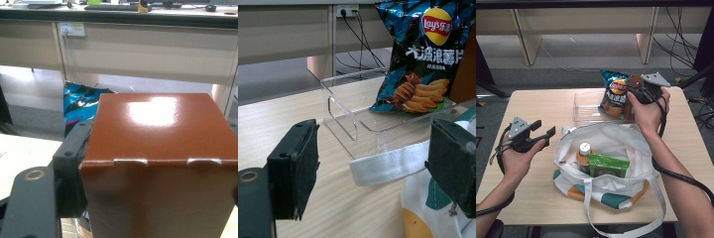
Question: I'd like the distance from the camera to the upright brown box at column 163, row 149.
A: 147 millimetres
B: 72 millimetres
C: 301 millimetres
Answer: B

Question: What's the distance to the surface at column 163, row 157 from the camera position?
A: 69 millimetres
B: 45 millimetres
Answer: A

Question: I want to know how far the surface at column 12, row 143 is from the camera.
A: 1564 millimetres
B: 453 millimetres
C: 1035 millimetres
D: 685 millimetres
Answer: B

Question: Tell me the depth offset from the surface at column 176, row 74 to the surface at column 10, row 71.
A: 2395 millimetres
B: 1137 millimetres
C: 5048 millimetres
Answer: B

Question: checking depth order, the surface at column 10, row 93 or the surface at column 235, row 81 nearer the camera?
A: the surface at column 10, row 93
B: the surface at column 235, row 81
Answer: B

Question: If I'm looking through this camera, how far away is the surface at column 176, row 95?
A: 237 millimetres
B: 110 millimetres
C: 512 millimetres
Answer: B

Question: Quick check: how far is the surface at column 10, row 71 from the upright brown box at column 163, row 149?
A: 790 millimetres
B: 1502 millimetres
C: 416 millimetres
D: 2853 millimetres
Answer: D

